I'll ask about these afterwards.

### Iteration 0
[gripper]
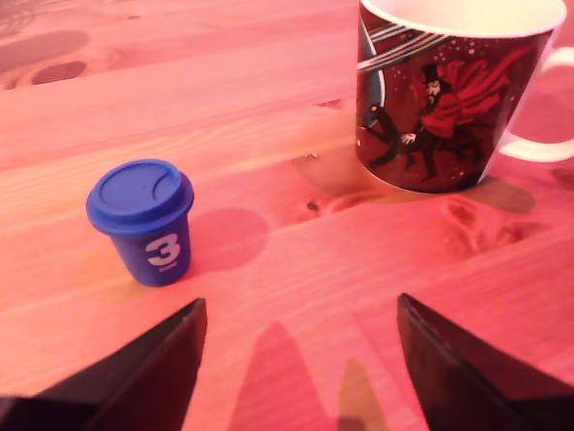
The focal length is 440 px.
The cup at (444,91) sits 17cm from the camera.
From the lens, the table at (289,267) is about 18cm away.
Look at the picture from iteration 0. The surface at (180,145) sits 24cm from the camera.

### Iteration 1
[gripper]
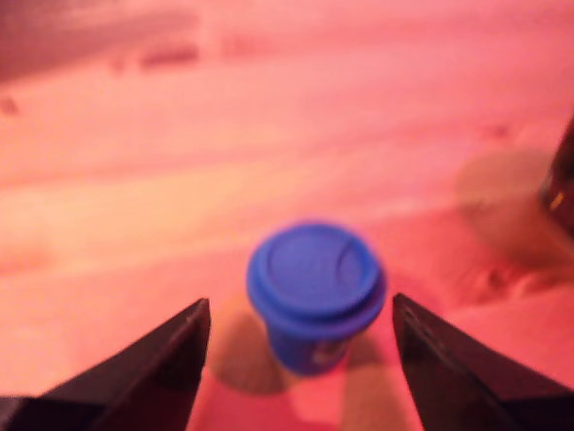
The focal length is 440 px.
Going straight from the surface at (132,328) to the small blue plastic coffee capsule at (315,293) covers 7cm.
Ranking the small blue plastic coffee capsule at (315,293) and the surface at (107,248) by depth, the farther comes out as the surface at (107,248).
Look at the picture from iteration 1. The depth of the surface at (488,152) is 21cm.
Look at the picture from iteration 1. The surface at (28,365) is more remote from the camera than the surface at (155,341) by 3cm.

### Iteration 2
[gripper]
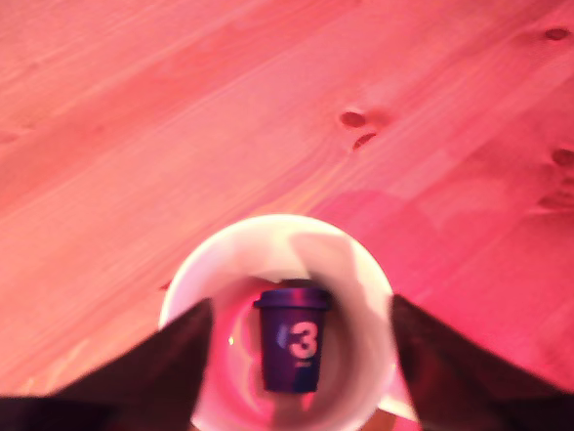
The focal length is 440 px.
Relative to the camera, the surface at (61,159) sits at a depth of 27cm.

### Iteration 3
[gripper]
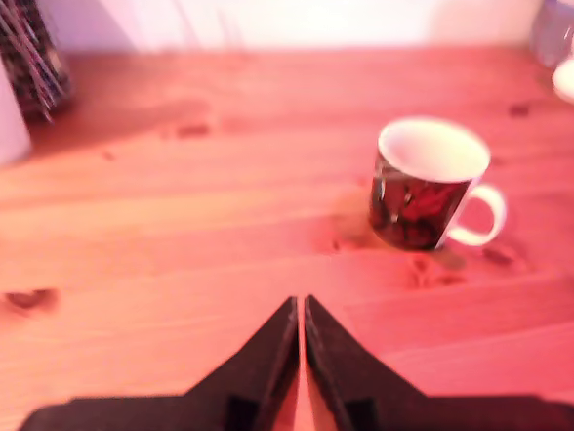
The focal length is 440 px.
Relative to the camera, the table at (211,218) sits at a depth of 37cm.
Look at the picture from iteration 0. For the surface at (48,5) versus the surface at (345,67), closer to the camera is the surface at (345,67).
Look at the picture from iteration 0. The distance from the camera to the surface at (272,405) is 14cm.
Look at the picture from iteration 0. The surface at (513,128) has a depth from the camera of 25cm.
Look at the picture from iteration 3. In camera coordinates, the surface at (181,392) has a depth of 26cm.
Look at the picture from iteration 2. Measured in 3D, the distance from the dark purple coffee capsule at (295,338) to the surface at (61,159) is 18cm.
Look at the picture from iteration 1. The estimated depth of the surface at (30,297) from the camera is 15cm.
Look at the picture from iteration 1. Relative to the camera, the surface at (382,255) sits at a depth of 17cm.
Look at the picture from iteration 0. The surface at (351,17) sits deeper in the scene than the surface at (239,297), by 21cm.
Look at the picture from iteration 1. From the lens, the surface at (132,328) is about 14cm away.
